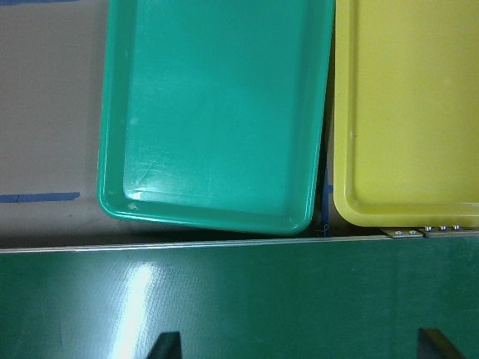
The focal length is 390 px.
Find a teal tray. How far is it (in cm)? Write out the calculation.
Pixel: (214, 82)
Endpoints: (103, 102), (322, 118)
Size in the image = sqrt((322 - 103)^2 + (118 - 102)^2) = 220 px
Real size ≈ 25.0 cm
Distance from the camera = focal length * real size / size in the image = 390 * 25.0 / 220 = 44.3 cm
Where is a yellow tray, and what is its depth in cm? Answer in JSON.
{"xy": [433, 120], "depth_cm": 45.1}
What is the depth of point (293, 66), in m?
0.45
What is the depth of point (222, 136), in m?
0.46
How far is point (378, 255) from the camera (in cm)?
39.8
